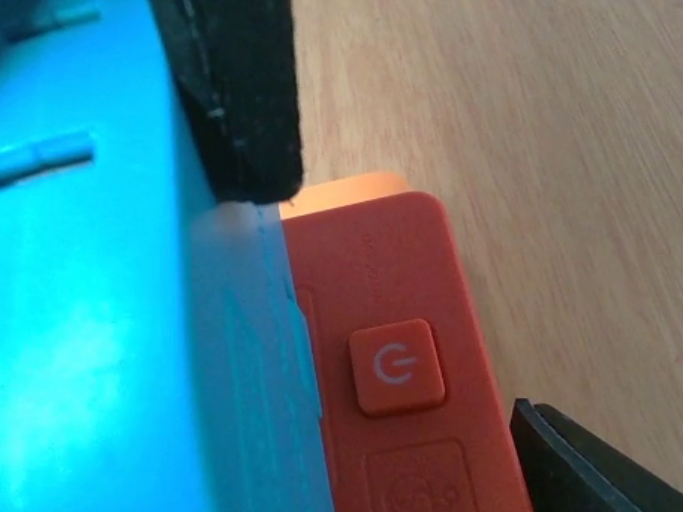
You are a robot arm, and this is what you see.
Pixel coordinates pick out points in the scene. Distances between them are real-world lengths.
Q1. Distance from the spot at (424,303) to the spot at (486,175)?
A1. The distance from the spot at (486,175) to the spot at (424,303) is 14.0 centimetres.

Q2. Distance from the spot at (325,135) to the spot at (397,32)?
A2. The distance from the spot at (397,32) to the spot at (325,135) is 6.6 centimetres.

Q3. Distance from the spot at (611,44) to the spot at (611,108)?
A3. The distance from the spot at (611,108) to the spot at (611,44) is 3.7 centimetres.

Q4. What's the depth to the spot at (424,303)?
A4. The distance between the lens and the spot at (424,303) is 8.9 centimetres.

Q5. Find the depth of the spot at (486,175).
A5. The spot at (486,175) is at a depth of 21.8 centimetres.

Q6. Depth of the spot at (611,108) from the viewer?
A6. The distance from the camera to the spot at (611,108) is 23.1 centimetres.

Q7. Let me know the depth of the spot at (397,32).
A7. The distance from the camera to the spot at (397,32) is 25.7 centimetres.

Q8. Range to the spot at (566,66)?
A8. From where the picture was taken, the spot at (566,66) is about 24.3 centimetres away.

